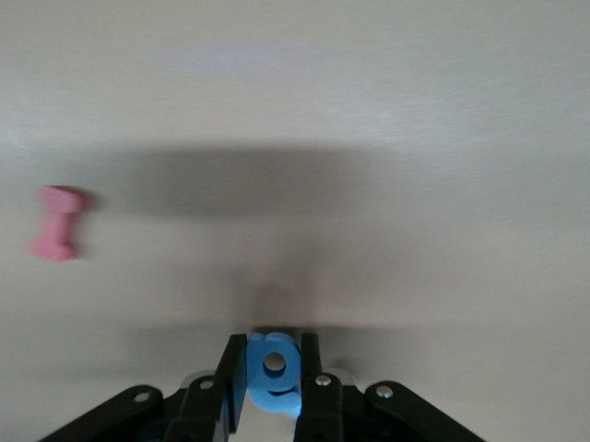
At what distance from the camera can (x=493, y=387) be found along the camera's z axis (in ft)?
0.524

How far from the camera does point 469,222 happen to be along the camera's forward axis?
0.484ft

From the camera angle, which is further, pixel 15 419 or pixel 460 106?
pixel 15 419

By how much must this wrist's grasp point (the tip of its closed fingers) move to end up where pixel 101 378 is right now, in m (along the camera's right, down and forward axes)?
(-0.082, 0.014, 0.004)

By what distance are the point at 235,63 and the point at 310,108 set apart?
0.034m

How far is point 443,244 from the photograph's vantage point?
0.150 meters

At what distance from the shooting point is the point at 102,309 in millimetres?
162

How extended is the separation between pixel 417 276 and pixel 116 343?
0.140 meters

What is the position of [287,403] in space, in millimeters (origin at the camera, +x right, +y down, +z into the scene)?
(-4, 76, 149)

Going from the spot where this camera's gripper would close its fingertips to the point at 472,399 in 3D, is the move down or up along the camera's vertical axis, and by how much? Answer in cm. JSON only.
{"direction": "down", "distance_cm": 2.1}

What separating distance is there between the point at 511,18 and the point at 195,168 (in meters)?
0.136

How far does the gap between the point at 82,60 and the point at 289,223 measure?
0.107 m

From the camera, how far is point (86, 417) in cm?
9.9

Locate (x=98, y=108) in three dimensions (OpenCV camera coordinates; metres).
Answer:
(-0.082, -0.047, 0.146)

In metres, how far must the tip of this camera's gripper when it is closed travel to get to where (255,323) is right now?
0.017

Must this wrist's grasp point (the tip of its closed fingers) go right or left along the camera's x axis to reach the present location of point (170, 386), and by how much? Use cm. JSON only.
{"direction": "left", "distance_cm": 4.9}

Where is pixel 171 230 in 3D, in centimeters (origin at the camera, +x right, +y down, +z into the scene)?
(-5.5, 0.4, 15.4)

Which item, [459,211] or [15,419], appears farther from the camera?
[15,419]

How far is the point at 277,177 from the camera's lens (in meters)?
0.148

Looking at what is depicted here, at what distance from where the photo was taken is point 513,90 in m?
0.138

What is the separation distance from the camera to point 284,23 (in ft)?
0.451

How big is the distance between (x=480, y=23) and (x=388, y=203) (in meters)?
0.076

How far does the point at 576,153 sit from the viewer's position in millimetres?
141

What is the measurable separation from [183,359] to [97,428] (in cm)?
7.0
